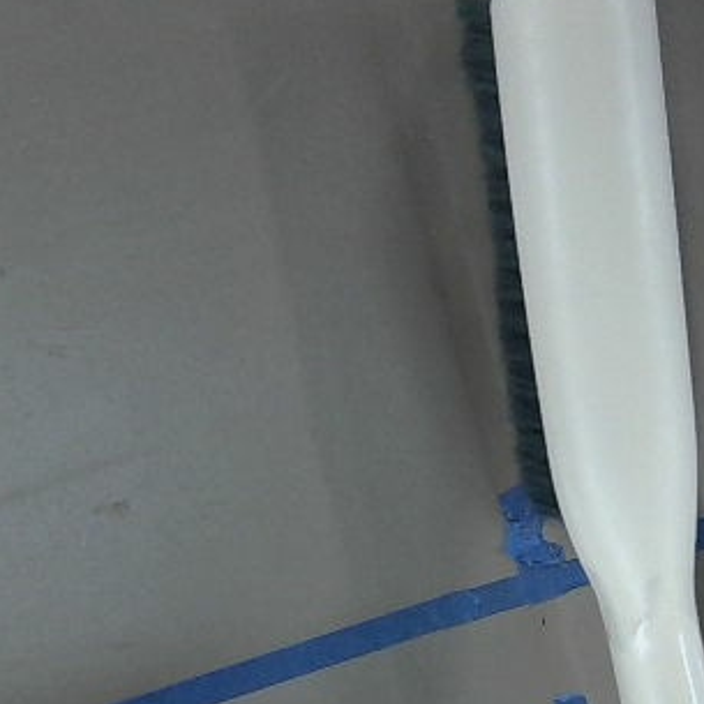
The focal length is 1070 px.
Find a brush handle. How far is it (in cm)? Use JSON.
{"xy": [575, 42], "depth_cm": 23.3}
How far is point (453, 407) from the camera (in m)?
0.305
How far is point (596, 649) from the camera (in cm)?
32.8
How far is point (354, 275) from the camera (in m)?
0.293
